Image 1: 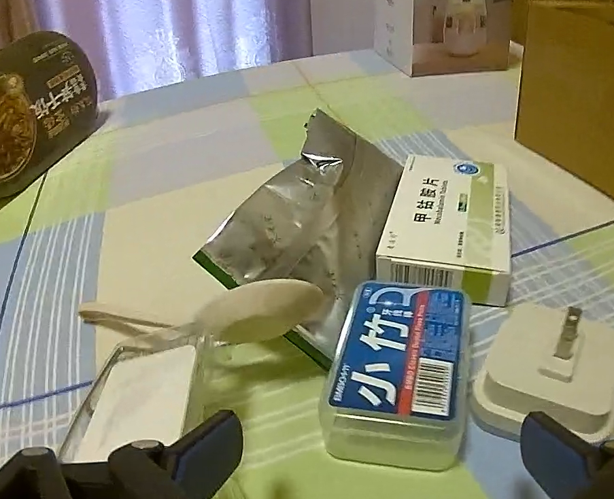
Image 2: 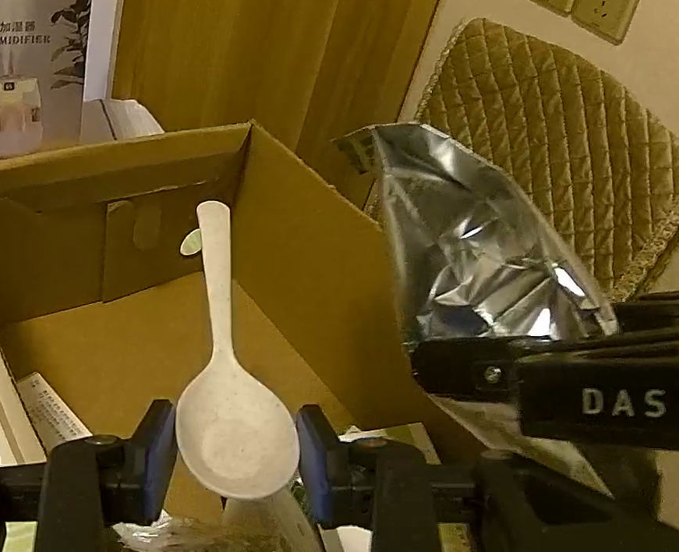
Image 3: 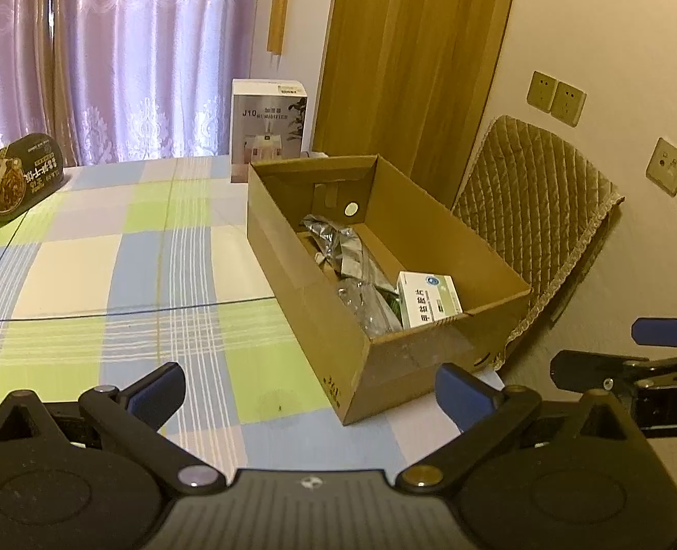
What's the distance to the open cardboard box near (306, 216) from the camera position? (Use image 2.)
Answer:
37.3 cm
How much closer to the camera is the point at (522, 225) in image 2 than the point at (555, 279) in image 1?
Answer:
9.6 cm
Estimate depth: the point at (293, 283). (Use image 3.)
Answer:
40.7 cm
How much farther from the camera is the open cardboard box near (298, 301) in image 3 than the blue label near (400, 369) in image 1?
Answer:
21.3 cm
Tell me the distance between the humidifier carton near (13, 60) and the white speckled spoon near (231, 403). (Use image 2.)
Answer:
38.8 cm
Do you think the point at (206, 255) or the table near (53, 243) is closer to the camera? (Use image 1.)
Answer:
the point at (206, 255)
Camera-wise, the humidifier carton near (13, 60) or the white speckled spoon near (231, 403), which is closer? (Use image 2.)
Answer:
the white speckled spoon
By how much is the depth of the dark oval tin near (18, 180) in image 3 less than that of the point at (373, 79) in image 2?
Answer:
37.7 cm
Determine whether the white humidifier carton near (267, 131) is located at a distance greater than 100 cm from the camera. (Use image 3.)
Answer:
no
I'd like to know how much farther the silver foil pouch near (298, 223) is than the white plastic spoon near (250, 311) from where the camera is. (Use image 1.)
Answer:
4.4 cm
